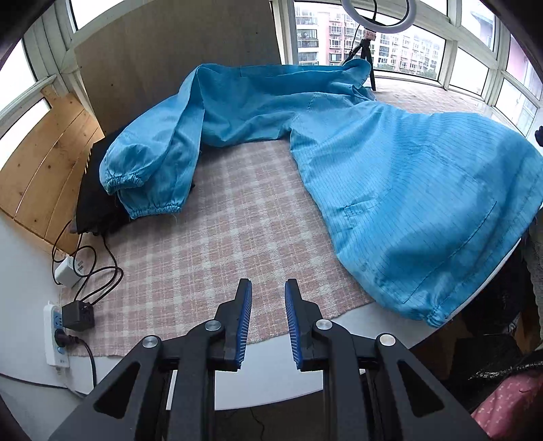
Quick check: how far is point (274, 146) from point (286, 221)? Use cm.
Approximately 16.2 centimetres.
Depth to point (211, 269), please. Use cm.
Roughly 24.8 centimetres.
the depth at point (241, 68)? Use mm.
Maybe 394 millimetres.
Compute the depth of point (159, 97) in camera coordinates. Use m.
Looks like 0.451 metres.
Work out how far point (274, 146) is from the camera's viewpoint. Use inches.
The camera is 14.0 inches from point (274, 146).
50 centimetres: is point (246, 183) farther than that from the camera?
No.
